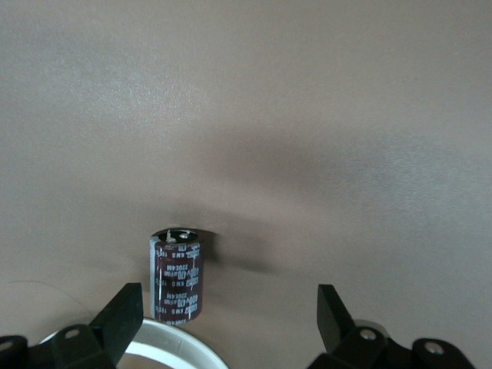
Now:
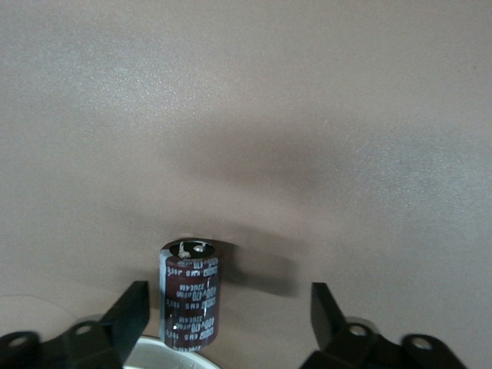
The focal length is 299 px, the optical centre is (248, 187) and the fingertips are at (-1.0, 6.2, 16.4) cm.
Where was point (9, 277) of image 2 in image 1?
[17, 265]
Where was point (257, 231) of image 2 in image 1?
[235, 220]
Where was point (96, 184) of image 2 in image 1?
[94, 181]
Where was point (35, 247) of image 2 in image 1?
[40, 238]
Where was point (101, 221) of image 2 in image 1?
[99, 214]
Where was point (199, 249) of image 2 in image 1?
[184, 236]
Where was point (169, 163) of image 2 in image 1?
[158, 162]
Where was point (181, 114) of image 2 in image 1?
[168, 120]
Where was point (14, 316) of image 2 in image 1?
[22, 300]
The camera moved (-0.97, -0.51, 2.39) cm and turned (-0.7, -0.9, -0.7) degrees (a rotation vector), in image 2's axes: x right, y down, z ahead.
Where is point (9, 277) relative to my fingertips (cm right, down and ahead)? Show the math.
In image 1: (17, 265)
Lens distortion: small
With the camera's turn undone = (17, 265) rotated by (0.7, 0.9, 0.7) degrees = (24, 257)
Disparity in y = 257 - 277 = -20 px
Pixels from centre = 257 - 187 = 70 px
Depth = (focal length · move down - pixels from centre · move ahead) / disparity = (299 · (-0.51) - 70 · 2.39) / (-20) = (-152.49 - 167.3) / (-20) = -319.79 / (-20) = 16.0 cm
Right of the camera = (x - centre x) · depth / focal length = (9 - 248) · 16.0 / 299 = -12.8 cm
Down from the camera = (y - centre y) · depth / focal length = (277 - 187) · 16.0 / 299 = 4.8 cm
From the fingertips = (right, down, depth) - fingertips = (-12.8, 4.8, 16.0) - (-1.0, 6.2, 16.4) = (-11.8, -1.4, -0.4) cm
Between the fingers? no
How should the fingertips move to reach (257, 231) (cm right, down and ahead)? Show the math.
In image 1: (235, 220)
Lens distortion: small
With the camera's turn undone = (235, 220) rotated by (0.7, 0.9, 0.7) degrees = (239, 216)
Disparity in x = 239 - 257 = -18 px
Pixels from centre = 239 - 248 = -9 px
Depth = (focal length · move right - pixels from centre · move ahead) / disparity = (299 · (-0.97) - (-9) · 2.39) / (-18) = (-290.03 - (-21.51)) / (-18) = -268.52 / (-18) = 14.9 cm
Right of the camera = (x - centre x) · depth / focal length = (257 - 248) · 14.9 / 299 = 0.4 cm
Down from the camera = (y - centre y) · depth / focal length = (231 - 187) · 14.9 / 299 = 2.2 cm
From the fingertips = (right, down, depth) - fingertips = (0.4, 2.2, 14.9) - (-1.0, 6.2, 16.4) = (1.4, -4.0, -1.5) cm
Between the fingers? no
